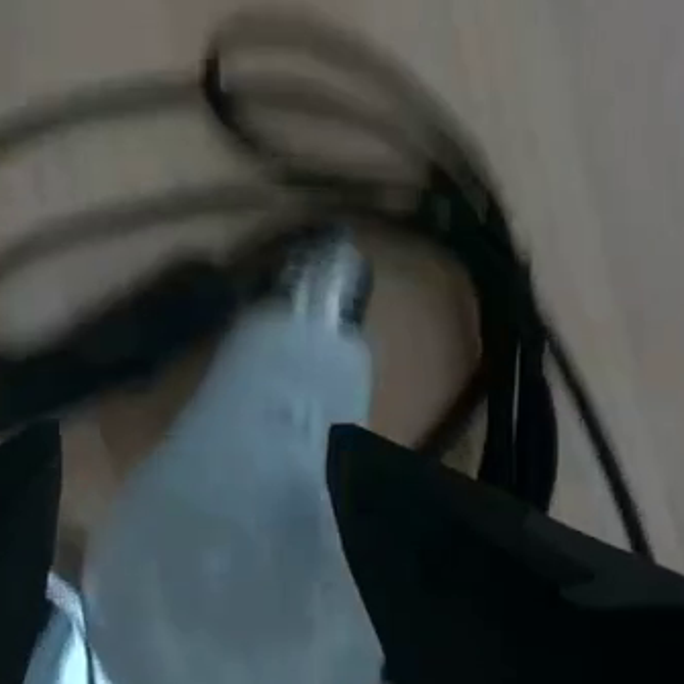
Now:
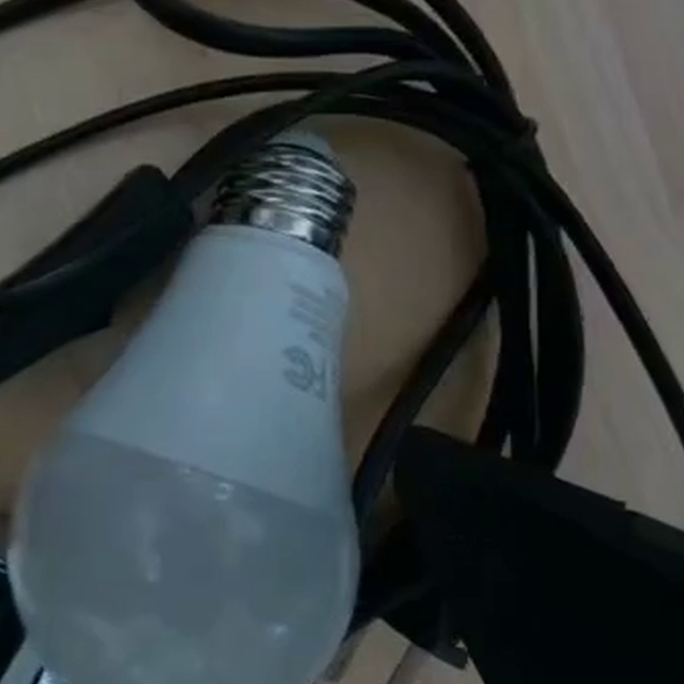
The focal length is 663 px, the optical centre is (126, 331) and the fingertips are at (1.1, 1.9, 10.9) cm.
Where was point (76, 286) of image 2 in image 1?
[121, 340]
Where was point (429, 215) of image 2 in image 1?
[434, 320]
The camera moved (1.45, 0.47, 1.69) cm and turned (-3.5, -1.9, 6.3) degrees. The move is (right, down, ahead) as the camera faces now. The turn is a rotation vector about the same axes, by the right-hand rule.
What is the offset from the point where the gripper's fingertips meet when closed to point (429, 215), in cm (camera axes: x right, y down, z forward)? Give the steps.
Same point in image 1: (434, 320)
Lens distortion: small
Corrected for the turn = (434, 320) rotated by (3.5, 1.9, -6.3) degrees = (457, 243)
Shift in x = 457 − 429 = 28 px
Pixels from centre = 457 − 126 = 331 px
Depth = (focal length × move right − pixels from centre × move ahead) / shift = (663 × 1.45 − 331 × 1.69) / 28 = (961.35 − 559.39) / 28 = 401.96 / 28 = 14.4 cm
Right of the camera = (x − centre x) × depth / focal length = (429 − 126) × 14.4 / 663 = 6.6 cm
Down from the camera = (y − centre y) × depth / focal length = (215 − 331) × 14.4 / 663 = -2.5 cm
Offset = (right, down, depth) − fingertips = (6.6, -2.5, 14.4) − (1.1, 1.9, 10.9) = (5.5, -4.4, 3.5) cm
Is that point where the fingertips would close? no
